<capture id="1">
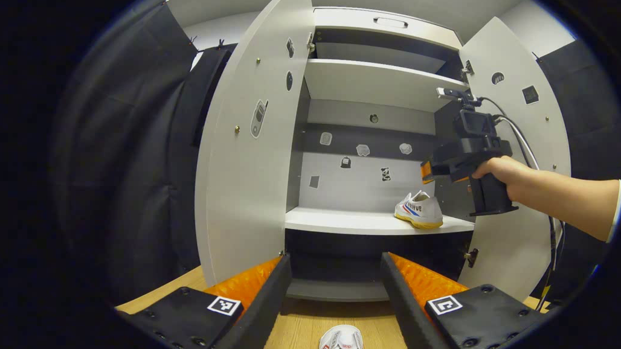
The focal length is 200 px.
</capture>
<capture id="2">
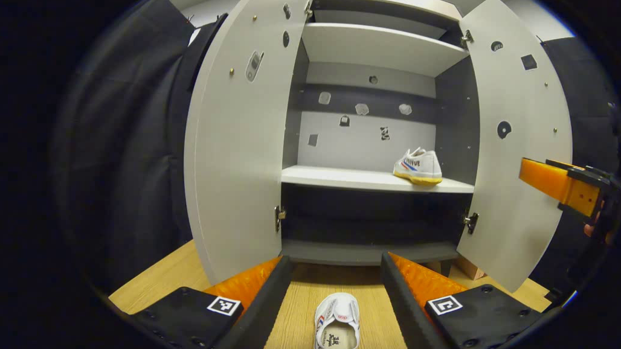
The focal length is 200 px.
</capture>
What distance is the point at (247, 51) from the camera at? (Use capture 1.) approx. 15.8 cm
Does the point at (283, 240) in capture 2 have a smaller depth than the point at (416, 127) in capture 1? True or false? true
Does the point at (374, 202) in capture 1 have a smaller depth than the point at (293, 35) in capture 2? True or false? false
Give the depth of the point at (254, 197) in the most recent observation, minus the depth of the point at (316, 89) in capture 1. -35.1 cm
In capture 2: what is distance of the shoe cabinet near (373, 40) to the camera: approx. 43.1 cm
